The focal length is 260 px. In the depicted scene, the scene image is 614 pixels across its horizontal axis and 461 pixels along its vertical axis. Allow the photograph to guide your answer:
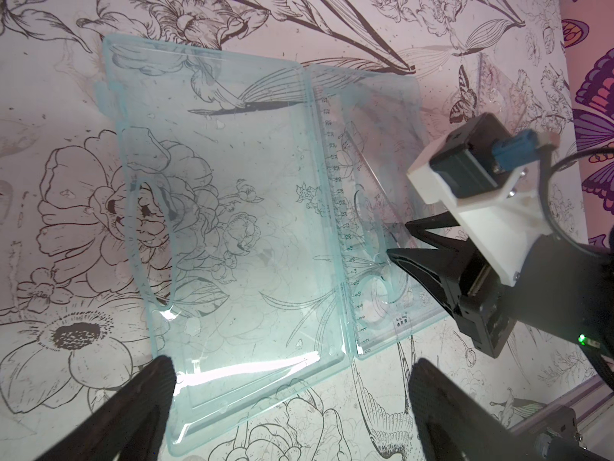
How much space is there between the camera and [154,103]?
177 mm

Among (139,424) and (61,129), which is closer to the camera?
(139,424)

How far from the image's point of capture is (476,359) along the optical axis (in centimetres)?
32.9

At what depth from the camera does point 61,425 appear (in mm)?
144

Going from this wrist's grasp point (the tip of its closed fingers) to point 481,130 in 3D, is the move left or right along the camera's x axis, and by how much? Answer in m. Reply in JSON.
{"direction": "right", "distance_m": 0.096}

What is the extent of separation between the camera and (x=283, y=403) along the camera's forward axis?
208mm

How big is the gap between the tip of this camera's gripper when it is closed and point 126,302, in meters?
0.131

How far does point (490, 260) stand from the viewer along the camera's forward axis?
0.168 m

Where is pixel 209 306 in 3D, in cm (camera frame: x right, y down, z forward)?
(-7.1, 5.2, 18.6)

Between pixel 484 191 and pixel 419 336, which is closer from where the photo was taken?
pixel 484 191

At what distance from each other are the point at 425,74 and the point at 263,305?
0.322 meters

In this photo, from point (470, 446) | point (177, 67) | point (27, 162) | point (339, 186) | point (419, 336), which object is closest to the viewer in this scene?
point (470, 446)

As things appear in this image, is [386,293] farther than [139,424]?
Yes

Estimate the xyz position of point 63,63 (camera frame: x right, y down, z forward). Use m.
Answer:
(-0.154, -0.099, 0.154)

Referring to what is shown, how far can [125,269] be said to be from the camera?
0.535 ft

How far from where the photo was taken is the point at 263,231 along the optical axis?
210 mm

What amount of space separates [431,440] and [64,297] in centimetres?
19.7

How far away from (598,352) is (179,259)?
260 millimetres

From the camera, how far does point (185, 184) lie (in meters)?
0.183

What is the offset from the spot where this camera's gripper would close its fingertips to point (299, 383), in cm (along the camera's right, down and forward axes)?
(-0.2, 7.0, 12.0)

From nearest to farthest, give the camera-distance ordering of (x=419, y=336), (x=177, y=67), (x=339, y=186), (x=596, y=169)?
(x=177, y=67) < (x=339, y=186) < (x=419, y=336) < (x=596, y=169)

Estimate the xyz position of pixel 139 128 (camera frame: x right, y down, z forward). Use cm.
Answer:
(-11.6, -6.6, 17.2)

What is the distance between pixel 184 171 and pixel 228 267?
7.4 centimetres

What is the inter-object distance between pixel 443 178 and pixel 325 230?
0.107 metres

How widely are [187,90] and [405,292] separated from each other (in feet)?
0.879

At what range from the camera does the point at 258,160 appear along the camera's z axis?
21.2 centimetres

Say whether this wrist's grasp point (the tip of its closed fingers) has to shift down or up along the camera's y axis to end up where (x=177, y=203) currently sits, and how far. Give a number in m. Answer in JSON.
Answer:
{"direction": "up", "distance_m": 0.067}
